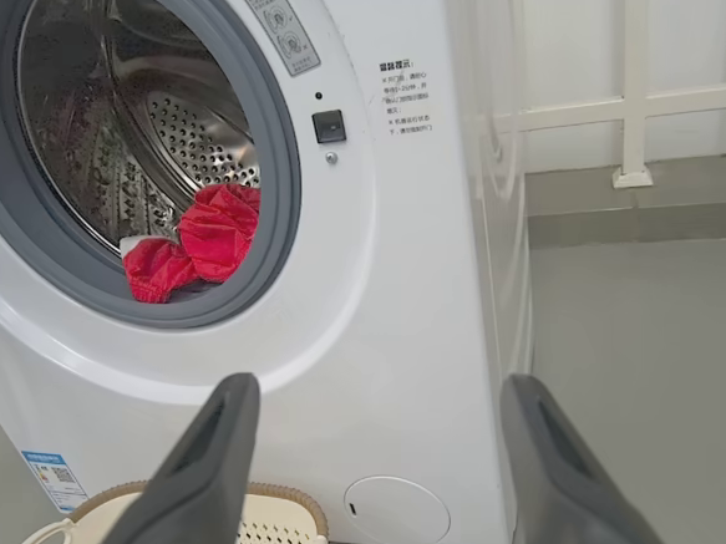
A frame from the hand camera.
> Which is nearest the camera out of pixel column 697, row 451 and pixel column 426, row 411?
Pixel column 426, row 411
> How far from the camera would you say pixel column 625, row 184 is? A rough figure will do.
About 1165mm
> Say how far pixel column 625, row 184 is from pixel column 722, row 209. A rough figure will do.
About 171mm
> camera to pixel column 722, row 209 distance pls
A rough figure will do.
About 1075mm
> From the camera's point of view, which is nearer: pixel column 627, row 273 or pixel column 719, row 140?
Pixel column 627, row 273
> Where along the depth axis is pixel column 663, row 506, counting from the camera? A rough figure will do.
About 615mm
